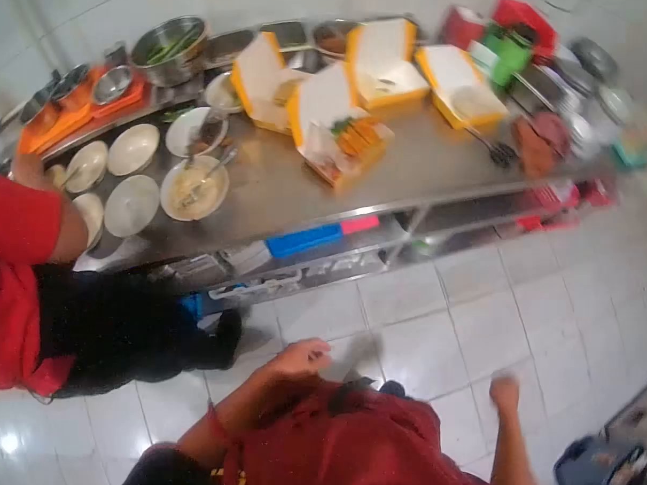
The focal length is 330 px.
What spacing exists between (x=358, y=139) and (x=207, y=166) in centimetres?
34.8

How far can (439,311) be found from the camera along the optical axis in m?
1.471

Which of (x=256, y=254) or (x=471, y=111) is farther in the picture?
(x=256, y=254)

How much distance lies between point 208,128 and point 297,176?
0.841ft

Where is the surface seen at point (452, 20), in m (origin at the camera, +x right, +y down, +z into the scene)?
(0.399, -0.749, 0.849)

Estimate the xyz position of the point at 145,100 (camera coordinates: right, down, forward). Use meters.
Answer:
(-0.481, -0.379, 0.725)

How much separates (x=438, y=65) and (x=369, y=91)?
0.217 meters

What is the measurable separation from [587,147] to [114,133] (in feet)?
4.651

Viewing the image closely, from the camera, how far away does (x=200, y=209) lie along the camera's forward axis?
0.682m

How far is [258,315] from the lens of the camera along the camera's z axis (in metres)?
1.437

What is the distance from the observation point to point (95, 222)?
61.6 cm

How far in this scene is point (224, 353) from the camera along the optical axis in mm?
1331

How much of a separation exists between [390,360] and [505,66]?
4.177 feet

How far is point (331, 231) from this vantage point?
3.231ft

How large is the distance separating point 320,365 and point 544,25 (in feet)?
4.206

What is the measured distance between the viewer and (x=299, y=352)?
0.576 meters

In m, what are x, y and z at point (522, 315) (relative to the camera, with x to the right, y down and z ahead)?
(1.033, 0.375, 1.464)

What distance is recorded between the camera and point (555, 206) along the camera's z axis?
1094 mm

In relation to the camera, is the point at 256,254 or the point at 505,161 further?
the point at 256,254

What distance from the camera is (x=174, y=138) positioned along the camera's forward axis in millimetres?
723
